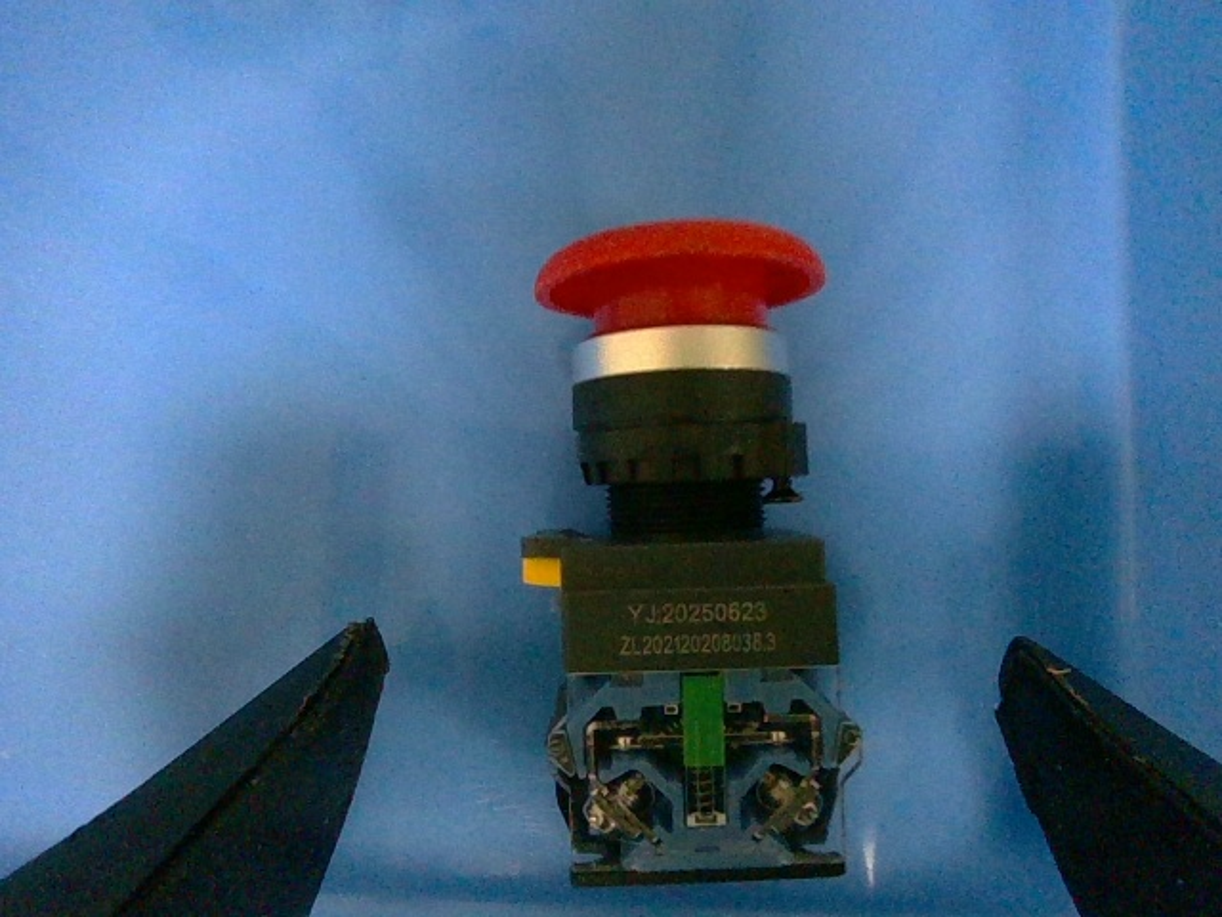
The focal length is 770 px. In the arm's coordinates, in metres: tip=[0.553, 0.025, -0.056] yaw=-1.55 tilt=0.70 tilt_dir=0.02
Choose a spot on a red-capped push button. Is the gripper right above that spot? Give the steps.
Red-capped push button: at (678, 574)
Where the gripper would land: (677, 630)
Gap right in the image ≈ -0.002 m
Gap up in the image ≈ 0.006 m
Image right, in the arm's axes = (cos(yaw), sin(yaw)) = (cos(-1.55), sin(-1.55)) = (0.021, -1.000)
Image up, in the arm's axes = (-sin(yaw), cos(yaw)) = (1.000, 0.021)
Move = gap right × image right + gap up × image up = -0.002 × (0.021, -1.000) + 0.006 × (1.000, 0.021) = (0.006, 0.002) m
Goal = tip + move = (0.553, 0.025) + (0.006, 0.002) = (0.559, 0.027) m
Length of the move = √(0.006² + 0.002²) = 0.006 m
Lined up (within 0.02 m)? 0.006 < 0.02, so yes
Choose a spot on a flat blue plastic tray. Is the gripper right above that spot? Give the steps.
Flat blue plastic tray: at (270, 268)
Where the gripper would land: (677, 630)
Gap right in the image ≈ -0.064 m
Gap up in the image ≈ 0.054 m
Image right, in the arm's axes = (cos(yaw), sin(yaw)) = (cos(-1.55), sin(-1.55)) = (0.021, -1.000)
Image up, in the arm's axes = (-sin(yaw), cos(yaw)) = (1.000, 0.021)
Move = gap right × image right + gap up × image up = -0.064 × (0.021, -1.000) + 0.054 × (1.000, 0.021) = (0.053, 0.065) m
Goal = tip + move = (0.553, 0.025) + (0.053, 0.065) = (0.606, 0.090) m
Length of the move = √(0.053² + 0.065²) = 0.084 m
Lined up (within 0.02 m)? 0.084 ≥ 0.02, so no
